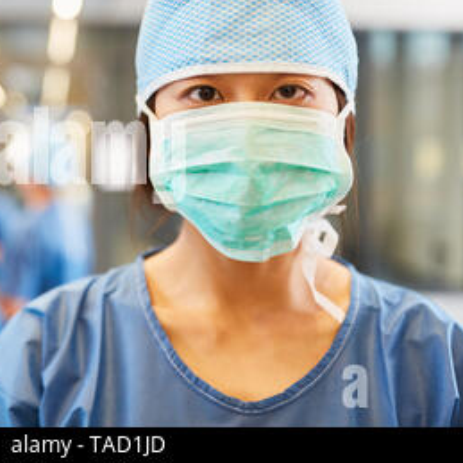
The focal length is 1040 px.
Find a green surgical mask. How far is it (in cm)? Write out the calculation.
Position in the image: (251, 172)
Endpoints: (149, 168), (351, 177)
Apparent size = √((351 - 149)² + (177 - 168)²) = 202 px
Physical size ≈ 16.6 cm
Distance = focal length × physical size / apparent size = 1040 × 16.6 / 202 = 85.5 cm
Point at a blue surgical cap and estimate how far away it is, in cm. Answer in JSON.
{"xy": [242, 4], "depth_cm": 83.4}
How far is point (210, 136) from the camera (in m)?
0.850
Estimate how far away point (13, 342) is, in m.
0.924
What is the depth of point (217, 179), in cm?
85.8
